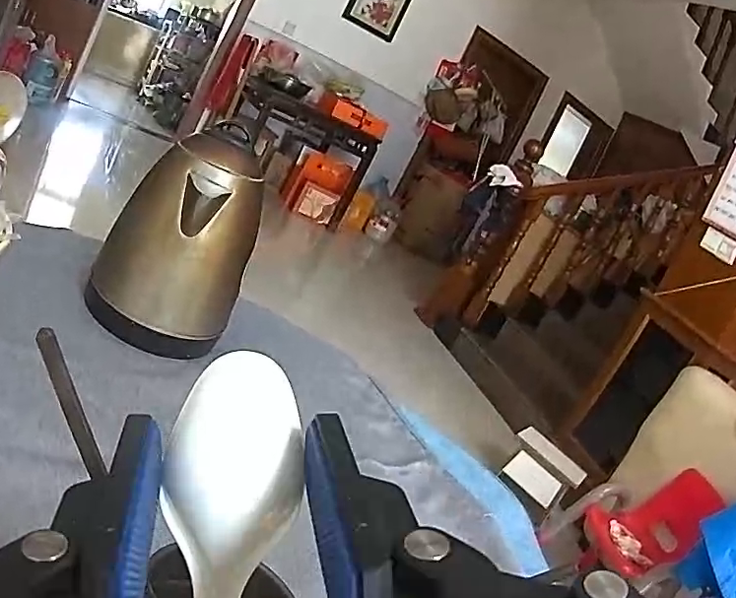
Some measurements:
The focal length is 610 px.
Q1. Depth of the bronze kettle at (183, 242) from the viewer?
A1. 0.55 m

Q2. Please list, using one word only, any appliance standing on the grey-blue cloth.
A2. Kettle

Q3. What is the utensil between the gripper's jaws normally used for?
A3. It is normally used for eating, stirring or serving food.

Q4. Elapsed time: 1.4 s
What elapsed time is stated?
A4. The stated elapsed time is 1.4 s.

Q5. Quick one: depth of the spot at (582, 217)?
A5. 3.46 m

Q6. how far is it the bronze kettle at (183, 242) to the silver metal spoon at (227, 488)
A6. 0.46 m

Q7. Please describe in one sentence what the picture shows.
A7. A gripper's jaws are positioned on either side of a spoon above a cloth-covered surface, with a bronze kettle nearby and a cluttered room with a wooden staircase in the background.

